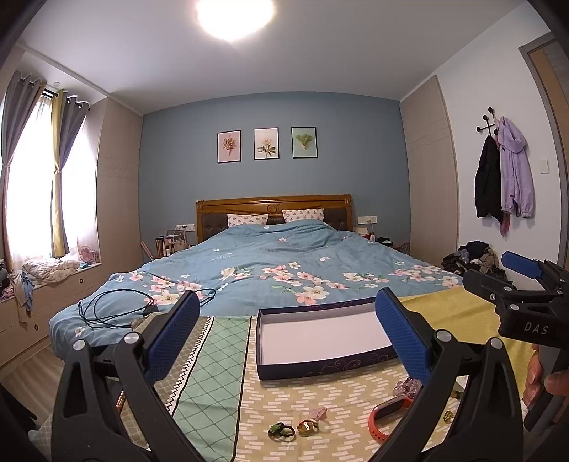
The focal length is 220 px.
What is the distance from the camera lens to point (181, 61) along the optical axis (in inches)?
57.82

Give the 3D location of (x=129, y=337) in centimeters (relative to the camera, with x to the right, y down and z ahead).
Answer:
(-6.1, 4.2, 6.1)

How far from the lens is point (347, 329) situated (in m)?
0.389

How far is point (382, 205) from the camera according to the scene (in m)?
2.564

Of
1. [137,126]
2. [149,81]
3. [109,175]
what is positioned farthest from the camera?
[137,126]

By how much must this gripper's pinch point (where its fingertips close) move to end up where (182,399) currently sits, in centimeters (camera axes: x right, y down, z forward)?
(-13.7, 18.9, 6.7)

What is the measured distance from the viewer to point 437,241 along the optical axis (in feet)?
6.607

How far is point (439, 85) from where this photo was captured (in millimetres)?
1532

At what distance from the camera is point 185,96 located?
2204 mm

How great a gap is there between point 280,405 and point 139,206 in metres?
3.076

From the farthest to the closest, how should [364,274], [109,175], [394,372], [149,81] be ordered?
[109,175], [149,81], [364,274], [394,372]

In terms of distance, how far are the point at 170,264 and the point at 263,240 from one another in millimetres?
813

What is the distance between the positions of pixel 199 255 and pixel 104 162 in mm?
1763

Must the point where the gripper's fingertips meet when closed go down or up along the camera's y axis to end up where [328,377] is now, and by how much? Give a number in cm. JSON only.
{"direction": "down", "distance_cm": 18.0}

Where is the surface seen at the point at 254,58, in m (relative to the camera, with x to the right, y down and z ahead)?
(-0.319, -1.675, 1.653)

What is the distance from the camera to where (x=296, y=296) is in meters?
0.689

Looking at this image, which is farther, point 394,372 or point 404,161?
point 404,161

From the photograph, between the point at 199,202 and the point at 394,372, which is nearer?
the point at 394,372

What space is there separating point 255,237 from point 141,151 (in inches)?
84.37

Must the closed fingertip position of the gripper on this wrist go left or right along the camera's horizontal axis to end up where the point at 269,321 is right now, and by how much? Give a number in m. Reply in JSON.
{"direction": "left", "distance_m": 0.036}

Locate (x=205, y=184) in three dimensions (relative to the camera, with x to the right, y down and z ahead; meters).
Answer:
(-0.992, -0.538, 2.491)

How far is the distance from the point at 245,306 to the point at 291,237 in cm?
137.3

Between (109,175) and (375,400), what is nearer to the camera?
(375,400)

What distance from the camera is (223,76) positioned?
192.7 cm

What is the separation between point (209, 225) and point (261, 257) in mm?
1456

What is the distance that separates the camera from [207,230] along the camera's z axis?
2.405 meters

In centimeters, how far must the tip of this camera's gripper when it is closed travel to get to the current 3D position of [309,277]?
85.2
